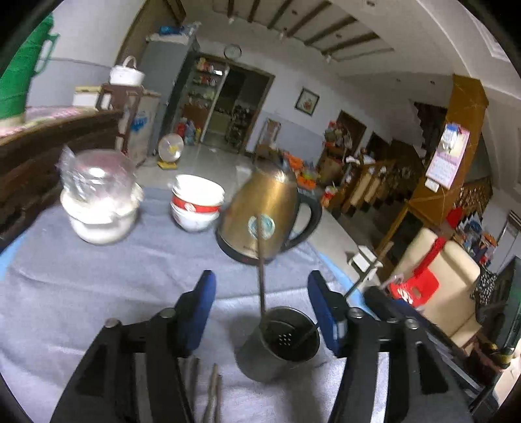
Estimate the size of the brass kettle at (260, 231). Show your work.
Real size ≈ 20.5 cm
Edge pixels: (239, 261), (296, 182)
Size in the image = √((296 - 239)² + (261 - 182)²) = 97 px
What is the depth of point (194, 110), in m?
3.575
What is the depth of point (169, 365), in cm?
5.0
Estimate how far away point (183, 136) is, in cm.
346.6
